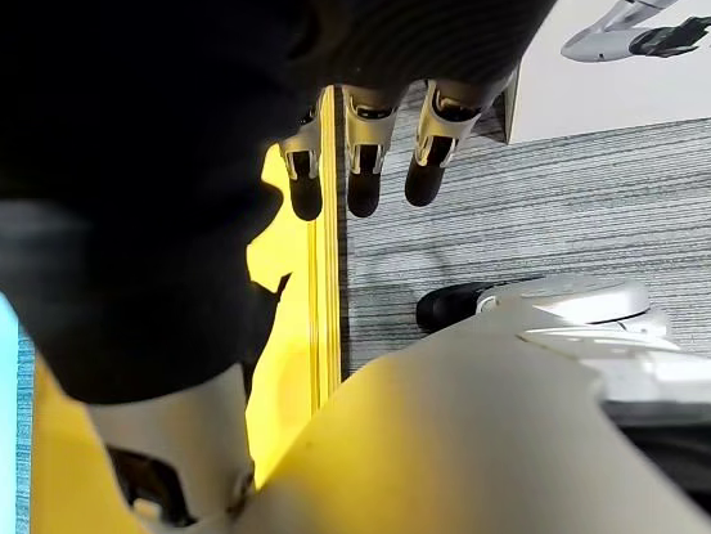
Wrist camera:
Input: For this image, determine the depth of the spot at pixel column 490, row 88. No need to be exact. Don't use digits.
Output: ten centimetres
Input: How far off is the spot at pixel column 192, row 466 from whoever took this picture? No need to be exact. Don't use digits.
Output: six centimetres
Input: For the log: distance between the spot at pixel column 562, row 502 and the grey plank floor at column 577, row 233? No need to be exact. Don't use digits.
Output: fifty-three centimetres
Input: which one closer to camera, the grey plank floor at column 577, row 233 or the spot at pixel column 304, row 261?
Output: the spot at pixel column 304, row 261
Input: Please report the distance between the lens and the spot at pixel column 518, row 124. No need to be exact. Don't use digits.
Output: fifty centimetres
Input: Tell me the distance between the camera and the spot at pixel column 210, row 248. No need to be exact. Don't use digits.
Output: six centimetres
Input: Estimate depth: the spot at pixel column 562, row 502. No need to be exact. Don't use digits.
Output: eight centimetres
